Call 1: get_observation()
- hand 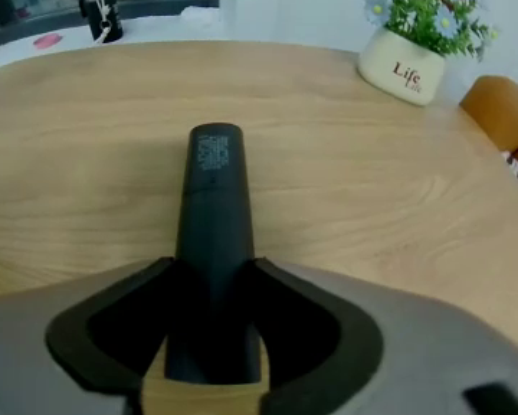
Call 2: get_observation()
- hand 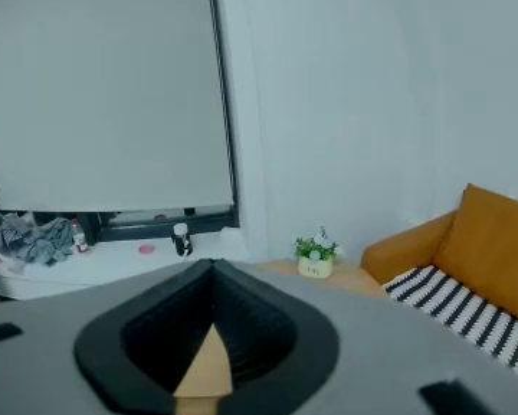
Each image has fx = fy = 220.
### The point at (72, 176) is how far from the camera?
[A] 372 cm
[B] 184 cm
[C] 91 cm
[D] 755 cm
[C]

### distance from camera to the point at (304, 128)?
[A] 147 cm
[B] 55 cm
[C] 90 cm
[C]

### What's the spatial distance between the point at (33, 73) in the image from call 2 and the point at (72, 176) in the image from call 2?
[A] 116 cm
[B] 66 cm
[B]

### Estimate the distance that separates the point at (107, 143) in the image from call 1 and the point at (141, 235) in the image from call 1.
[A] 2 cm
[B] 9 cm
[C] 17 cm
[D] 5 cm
[B]

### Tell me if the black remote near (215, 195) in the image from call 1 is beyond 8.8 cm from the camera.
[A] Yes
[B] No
[A]

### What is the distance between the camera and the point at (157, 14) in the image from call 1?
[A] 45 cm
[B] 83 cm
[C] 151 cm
[A]

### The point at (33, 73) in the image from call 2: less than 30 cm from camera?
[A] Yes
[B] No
[B]

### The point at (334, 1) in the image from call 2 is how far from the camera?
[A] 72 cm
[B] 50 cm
[A]

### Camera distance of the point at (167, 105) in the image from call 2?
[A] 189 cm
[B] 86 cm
[B]

